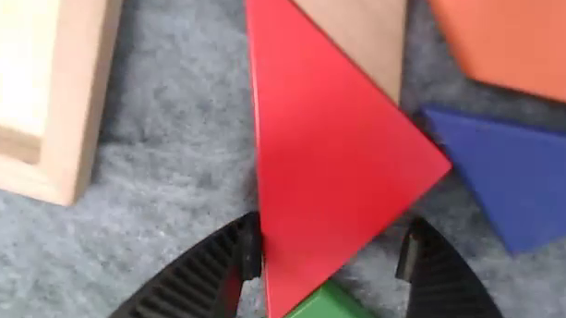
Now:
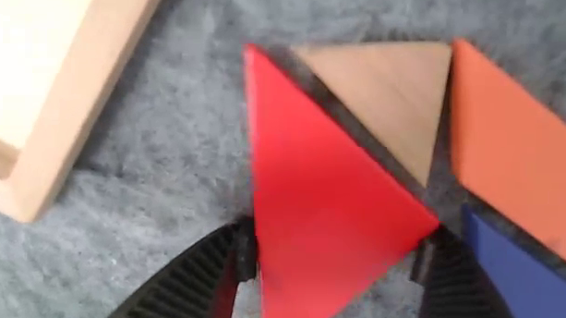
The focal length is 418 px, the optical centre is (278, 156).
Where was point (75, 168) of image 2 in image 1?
[100, 144]
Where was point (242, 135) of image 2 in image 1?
[249, 65]
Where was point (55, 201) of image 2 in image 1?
[91, 182]
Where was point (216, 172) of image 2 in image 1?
[235, 112]
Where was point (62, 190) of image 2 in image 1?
[94, 170]
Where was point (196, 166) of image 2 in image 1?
[214, 112]
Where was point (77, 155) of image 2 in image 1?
[97, 131]
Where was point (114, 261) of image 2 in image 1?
[162, 233]
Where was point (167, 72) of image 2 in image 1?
[160, 19]
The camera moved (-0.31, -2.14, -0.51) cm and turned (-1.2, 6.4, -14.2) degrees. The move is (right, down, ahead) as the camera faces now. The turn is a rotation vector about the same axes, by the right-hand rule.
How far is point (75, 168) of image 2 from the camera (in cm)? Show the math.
Same point in image 1: (100, 144)
Lens distortion: small
Without the rotation = (100, 144) rotated by (1.2, -6.4, 14.2) degrees = (52, 83)
Parallax in y = 83 − 168 = -85 px
Pixels from centre = 83 − 156 = -73 px
Depth = (focal length × move down − pixels from centre × move ahead) / parallax = (418 × (-2.14) − (-73) × (-0.51)) / (-85) = (-894.52 − 37.23) / (-85) = -931.75 / (-85) = 11.0 cm
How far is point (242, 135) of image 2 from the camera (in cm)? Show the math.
Same point in image 1: (249, 65)
Lens distortion: small
Without the rotation = (249, 65) rotated by (1.2, -6.4, 14.2) degrees = (227, 45)
Parallax in y = 45 − 135 = -90 px
Pixels from centre = 45 − 156 = -111 px
Depth = (focal length × move down − pixels from centre × move ahead) / parallax = (418 × (-2.14) − (-111) × (-0.51)) / (-90) = (-894.52 − 56.61) / (-90) = -951.13 / (-90) = 10.6 cm
